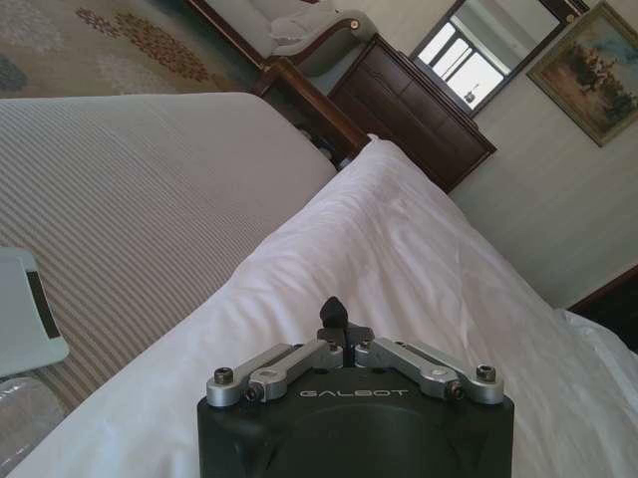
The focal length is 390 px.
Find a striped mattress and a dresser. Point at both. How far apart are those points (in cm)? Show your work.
Striped mattress: at (138, 198), depth ~ 62.2 cm
Dresser: at (386, 95), depth ~ 278.2 cm
Offset in the image plane ~ 123.9 cm
Depth offset = 278.2 - 62.2 = 216.0 cm
Straight-line distance = sqrt(offset in the image plane**2 + depth offset**2) = sqrt(123.9**2 + 216.0**2) = 249.0 cm
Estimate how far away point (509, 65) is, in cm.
290.9
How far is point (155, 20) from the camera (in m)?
2.532
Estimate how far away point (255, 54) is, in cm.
265.3
